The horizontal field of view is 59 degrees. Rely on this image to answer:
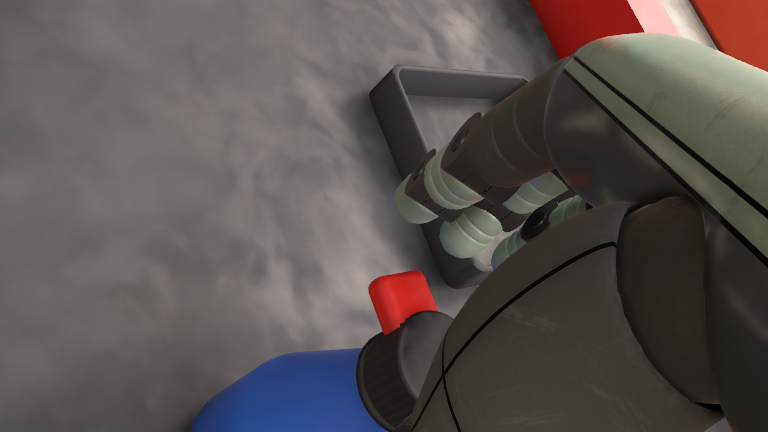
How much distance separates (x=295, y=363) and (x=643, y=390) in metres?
0.145

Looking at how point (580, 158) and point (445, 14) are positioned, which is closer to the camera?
point (580, 158)

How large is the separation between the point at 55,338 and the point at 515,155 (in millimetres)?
175

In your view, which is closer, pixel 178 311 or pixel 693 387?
pixel 693 387

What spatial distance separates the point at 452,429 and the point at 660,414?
0.102 ft

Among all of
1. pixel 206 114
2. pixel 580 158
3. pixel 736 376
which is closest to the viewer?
pixel 736 376

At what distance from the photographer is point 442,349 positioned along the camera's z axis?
111 millimetres

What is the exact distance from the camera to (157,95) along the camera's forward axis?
314 millimetres

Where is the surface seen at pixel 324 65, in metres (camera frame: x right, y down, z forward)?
(-0.034, -0.086, 0.390)

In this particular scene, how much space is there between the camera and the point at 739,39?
10.902 ft

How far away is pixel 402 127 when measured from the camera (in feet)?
1.248

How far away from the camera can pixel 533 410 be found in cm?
9.5

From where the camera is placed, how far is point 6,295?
239 mm

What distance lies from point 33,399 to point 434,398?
17.7cm

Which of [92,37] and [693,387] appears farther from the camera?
[92,37]

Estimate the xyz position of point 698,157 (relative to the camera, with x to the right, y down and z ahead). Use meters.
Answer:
(0.042, -0.008, 0.091)

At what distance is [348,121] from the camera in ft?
1.249

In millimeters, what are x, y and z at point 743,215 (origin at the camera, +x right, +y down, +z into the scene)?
(42, 0, 79)

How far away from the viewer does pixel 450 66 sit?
46.4 cm

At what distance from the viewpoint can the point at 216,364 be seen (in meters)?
0.272

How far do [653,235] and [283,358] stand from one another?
0.528ft

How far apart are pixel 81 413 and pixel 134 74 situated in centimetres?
15.3

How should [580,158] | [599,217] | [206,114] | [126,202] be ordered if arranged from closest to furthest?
[599,217], [580,158], [126,202], [206,114]
